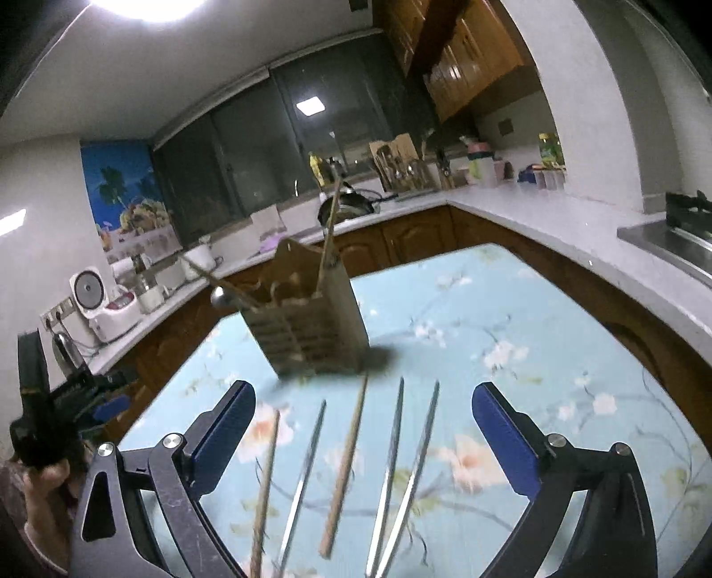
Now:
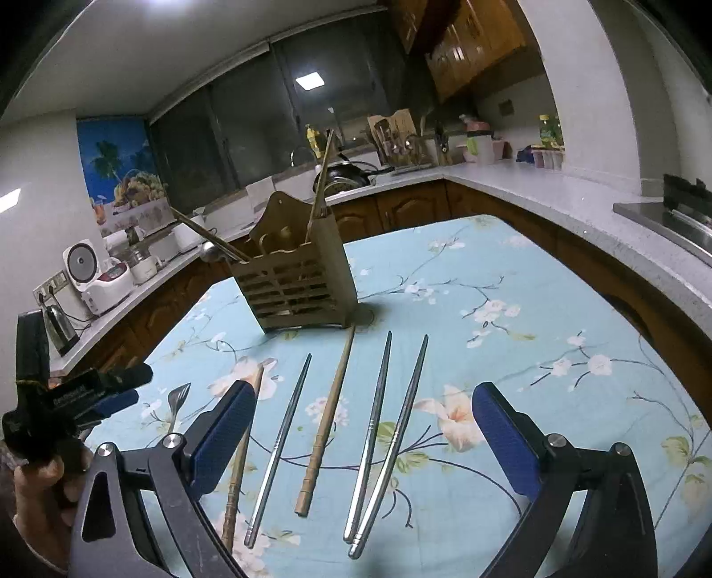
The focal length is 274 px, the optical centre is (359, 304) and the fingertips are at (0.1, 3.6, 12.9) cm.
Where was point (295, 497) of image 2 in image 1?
[318, 540]
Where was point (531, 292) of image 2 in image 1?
[539, 331]
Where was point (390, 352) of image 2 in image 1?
[403, 399]
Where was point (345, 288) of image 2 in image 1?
[356, 334]
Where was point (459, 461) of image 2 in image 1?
[470, 504]
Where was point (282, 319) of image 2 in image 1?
[295, 364]
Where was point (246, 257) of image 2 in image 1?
[257, 303]
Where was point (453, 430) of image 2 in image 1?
[464, 475]
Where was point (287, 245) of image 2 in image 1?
[297, 292]
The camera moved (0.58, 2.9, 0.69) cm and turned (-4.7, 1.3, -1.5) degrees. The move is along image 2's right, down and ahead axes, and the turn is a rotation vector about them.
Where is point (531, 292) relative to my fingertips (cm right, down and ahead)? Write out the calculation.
Match in image 1: (539, 331)
Lens distortion: too large to triangulate
Depth by eye ≈ 27.4 cm
Right of the camera ≈ 20.2 cm
Down from the camera ≈ -1.4 cm
Offset = (right, down, depth) - fingertips = (20.2, -1.4, 27.4) - (0.1, 3.6, 12.9) = (20.1, -5.0, 14.5) cm
Between the fingers? no
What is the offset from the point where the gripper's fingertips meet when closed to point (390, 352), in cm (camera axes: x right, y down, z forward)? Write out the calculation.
Match in image 1: (403, 399)
Lens distortion: too large to triangulate
Depth by eye ≈ 26.8 cm
Right of the camera = (x - centre x) × depth / focal length = (390 - 359) × 26.8 / 274 = 3.0 cm
Down from the camera = (y - centre y) × depth / focal length = (352 - 304) × 26.8 / 274 = 4.7 cm
Offset = (right, down, depth) - fingertips = (3.0, 4.7, 26.8) - (0.1, 3.6, 12.9) = (2.9, 1.1, 13.9) cm
Between the fingers? no
